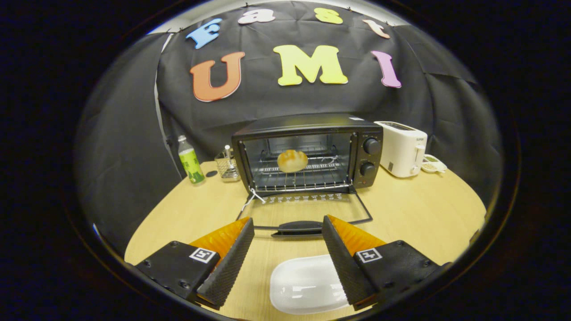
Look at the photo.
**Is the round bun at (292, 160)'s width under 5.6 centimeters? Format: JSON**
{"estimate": false}

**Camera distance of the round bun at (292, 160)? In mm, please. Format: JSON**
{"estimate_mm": 345}

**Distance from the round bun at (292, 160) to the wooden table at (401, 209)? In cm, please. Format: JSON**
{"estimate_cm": 31.8}

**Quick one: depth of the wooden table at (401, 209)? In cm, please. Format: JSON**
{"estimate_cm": 25.1}

